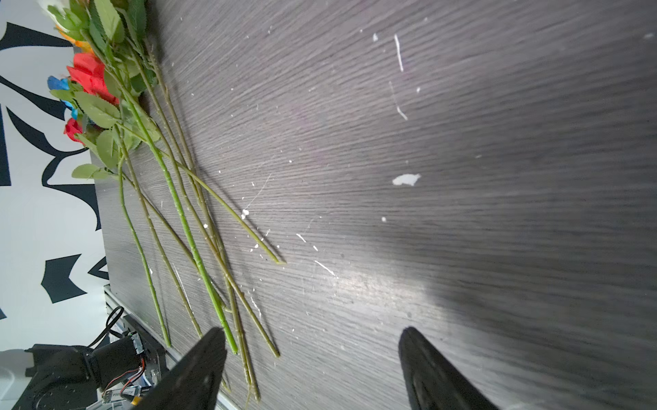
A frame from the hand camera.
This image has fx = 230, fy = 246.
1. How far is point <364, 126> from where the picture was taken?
about 12.6cm
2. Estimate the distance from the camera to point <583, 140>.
about 7.8cm
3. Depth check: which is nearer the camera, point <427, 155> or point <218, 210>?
point <427, 155>
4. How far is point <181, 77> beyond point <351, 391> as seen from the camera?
about 9.5cm
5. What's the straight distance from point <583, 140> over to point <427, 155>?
about 4.9cm
